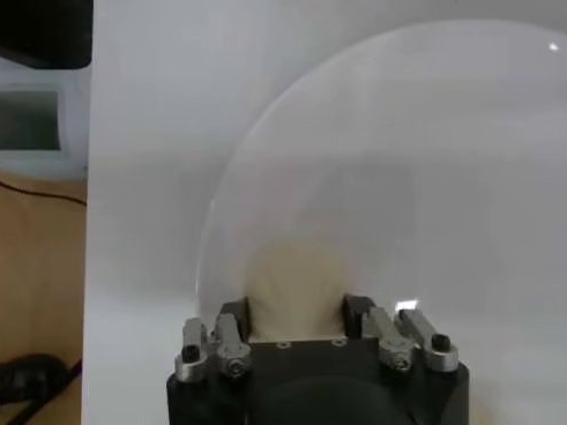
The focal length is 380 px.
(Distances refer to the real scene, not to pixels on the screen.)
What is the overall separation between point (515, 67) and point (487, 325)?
0.519 feet

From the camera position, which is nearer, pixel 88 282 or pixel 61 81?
pixel 88 282

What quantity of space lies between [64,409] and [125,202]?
104.5 centimetres

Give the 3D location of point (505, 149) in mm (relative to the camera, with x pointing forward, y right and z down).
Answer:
(237, 137, -39)

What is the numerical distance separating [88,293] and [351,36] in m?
0.240

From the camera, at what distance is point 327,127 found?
0.232 metres

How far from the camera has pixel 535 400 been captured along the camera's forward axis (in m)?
0.234

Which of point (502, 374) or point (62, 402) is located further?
point (62, 402)

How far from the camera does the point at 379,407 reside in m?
0.123

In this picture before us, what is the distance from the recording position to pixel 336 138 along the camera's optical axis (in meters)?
0.234

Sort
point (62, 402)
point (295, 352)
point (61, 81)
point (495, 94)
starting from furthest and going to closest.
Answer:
1. point (62, 402)
2. point (61, 81)
3. point (495, 94)
4. point (295, 352)

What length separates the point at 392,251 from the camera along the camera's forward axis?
24.0 cm

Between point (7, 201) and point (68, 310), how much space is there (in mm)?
343

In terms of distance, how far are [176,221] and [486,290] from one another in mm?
202

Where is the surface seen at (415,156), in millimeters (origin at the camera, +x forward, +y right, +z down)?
(237, 81, -35)

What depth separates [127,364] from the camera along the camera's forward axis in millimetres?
242

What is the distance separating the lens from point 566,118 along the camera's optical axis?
234 mm

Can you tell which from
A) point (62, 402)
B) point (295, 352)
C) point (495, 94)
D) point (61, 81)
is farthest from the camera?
point (62, 402)

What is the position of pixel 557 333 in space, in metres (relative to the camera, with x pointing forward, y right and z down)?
(0.235, 0.170, 0.075)

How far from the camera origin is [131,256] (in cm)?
24.6

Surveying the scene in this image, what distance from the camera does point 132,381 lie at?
242mm

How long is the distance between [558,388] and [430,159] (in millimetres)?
162
